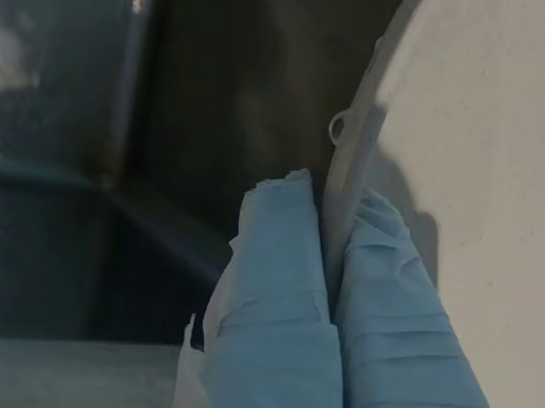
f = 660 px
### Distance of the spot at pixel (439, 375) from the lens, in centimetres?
About 8.4 cm.

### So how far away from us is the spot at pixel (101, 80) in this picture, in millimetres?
About 353 mm.

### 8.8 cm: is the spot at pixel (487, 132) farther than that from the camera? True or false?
True.

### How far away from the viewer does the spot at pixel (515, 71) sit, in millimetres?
About 140 mm.

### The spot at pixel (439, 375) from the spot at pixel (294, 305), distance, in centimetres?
About 2.1 cm.

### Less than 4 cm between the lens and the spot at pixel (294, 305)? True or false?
False.

